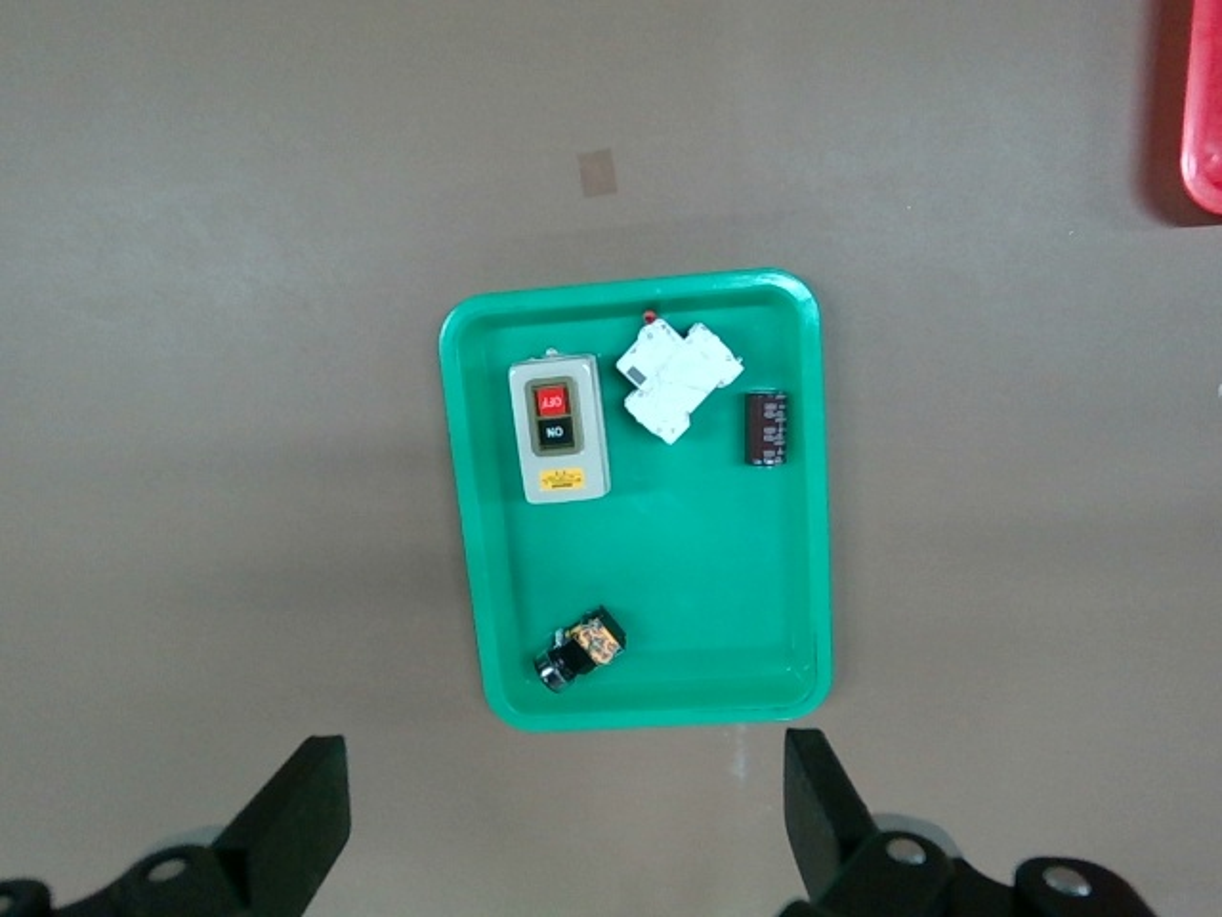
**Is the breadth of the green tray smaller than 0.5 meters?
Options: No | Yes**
Yes

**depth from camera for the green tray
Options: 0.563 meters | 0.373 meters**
0.563 meters

